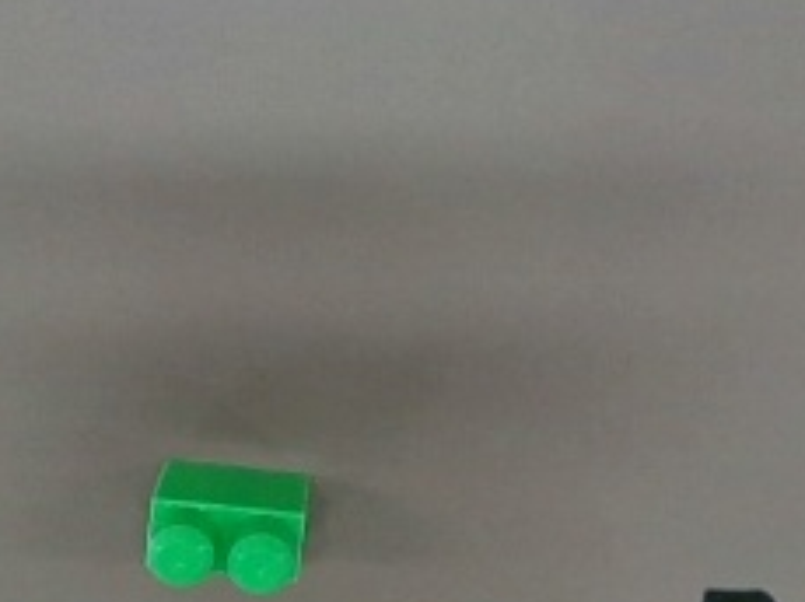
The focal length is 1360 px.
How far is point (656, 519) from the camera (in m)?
0.593
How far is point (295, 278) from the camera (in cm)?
56.9
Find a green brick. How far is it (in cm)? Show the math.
Position in the image: (229, 526)
Endpoints: (147, 520), (307, 534)
Apparent size = √((307 − 147)² + (534 − 520)²) = 161 px
Physical size ≈ 6.5 cm
Distance = focal length × physical size / apparent size = 1360 × 6.5 / 161 = 54.9 cm
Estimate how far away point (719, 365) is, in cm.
58.1
